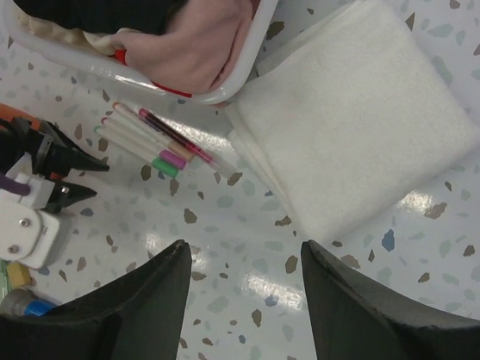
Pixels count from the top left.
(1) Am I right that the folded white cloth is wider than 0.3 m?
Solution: No
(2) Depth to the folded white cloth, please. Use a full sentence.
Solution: Along the camera's viewing axis, the folded white cloth is 0.321 m out.
